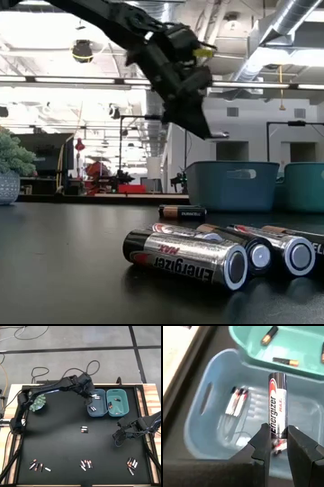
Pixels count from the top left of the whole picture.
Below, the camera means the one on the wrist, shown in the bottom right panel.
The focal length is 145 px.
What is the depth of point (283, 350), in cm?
29.5
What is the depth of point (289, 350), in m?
0.296
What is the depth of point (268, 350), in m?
0.292
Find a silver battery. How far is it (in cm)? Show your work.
Pixel: (278, 414)
Edge pixels: (278, 372), (278, 438)
Size in the image = 438 - 372 = 66 px
Actual size ≈ 5.2 cm
Depth = focal length × actual size / size in the image = 145 × 5.2 / 66 = 11.4 cm
